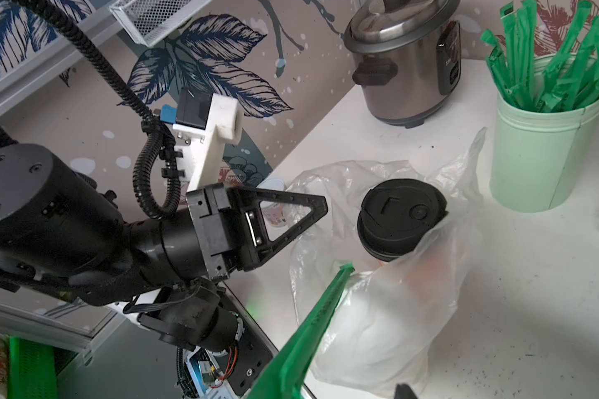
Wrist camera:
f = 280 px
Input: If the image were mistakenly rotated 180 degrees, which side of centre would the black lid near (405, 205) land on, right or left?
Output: left
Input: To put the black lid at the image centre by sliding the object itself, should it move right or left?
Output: left
